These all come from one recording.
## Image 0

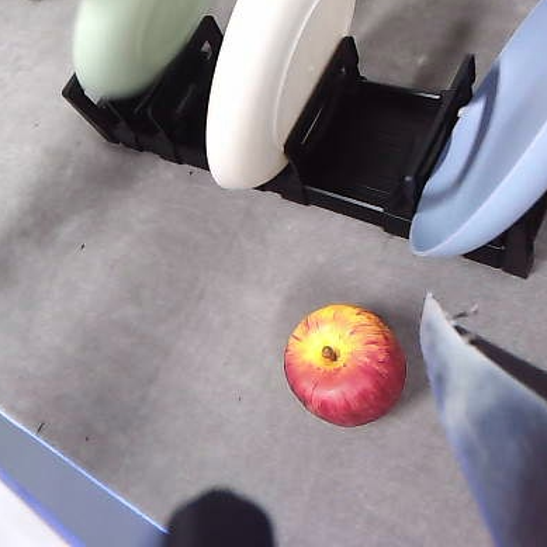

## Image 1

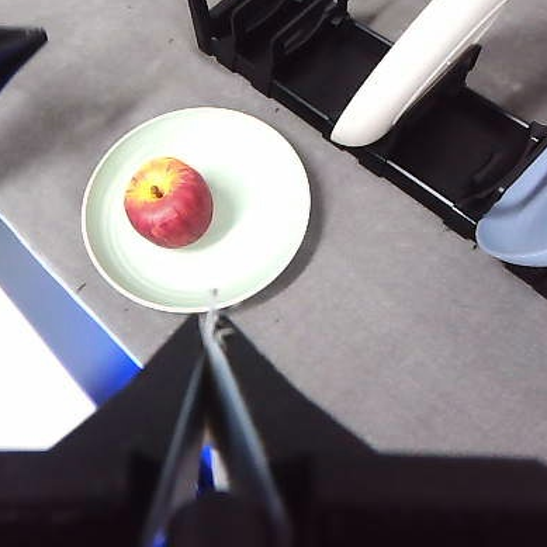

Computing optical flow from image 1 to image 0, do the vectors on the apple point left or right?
Right.
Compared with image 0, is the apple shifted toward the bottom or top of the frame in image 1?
Top.
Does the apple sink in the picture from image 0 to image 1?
No.
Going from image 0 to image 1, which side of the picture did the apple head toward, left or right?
Left.
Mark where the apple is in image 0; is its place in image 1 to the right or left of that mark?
Left.
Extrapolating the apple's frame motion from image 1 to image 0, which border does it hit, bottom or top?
Bottom.
